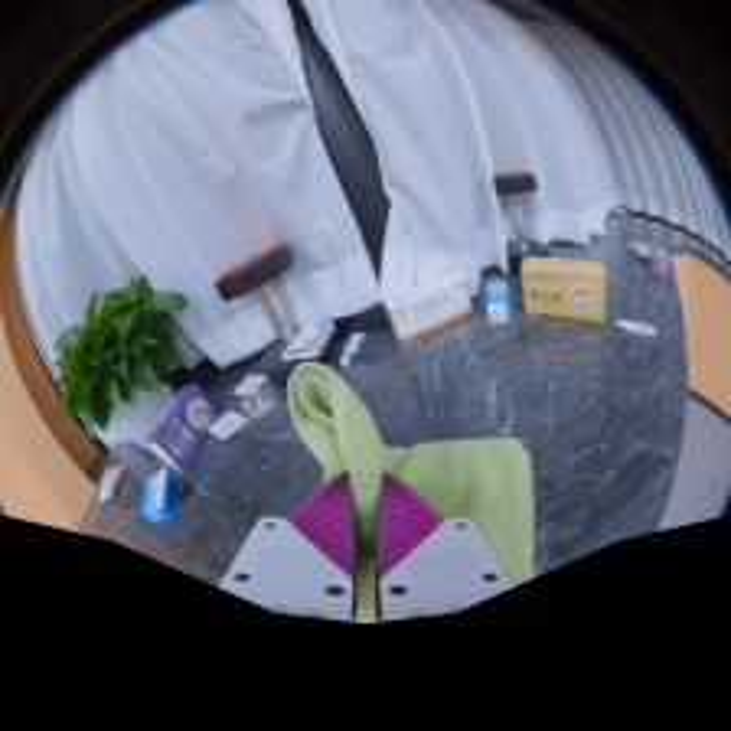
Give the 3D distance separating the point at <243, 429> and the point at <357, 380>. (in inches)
about 9.6 in
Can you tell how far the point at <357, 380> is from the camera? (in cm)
about 51.7 cm
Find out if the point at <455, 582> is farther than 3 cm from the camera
yes
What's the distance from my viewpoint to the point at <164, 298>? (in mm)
about 482 mm
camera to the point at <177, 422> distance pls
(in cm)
about 46.5 cm
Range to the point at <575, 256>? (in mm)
about 621 mm
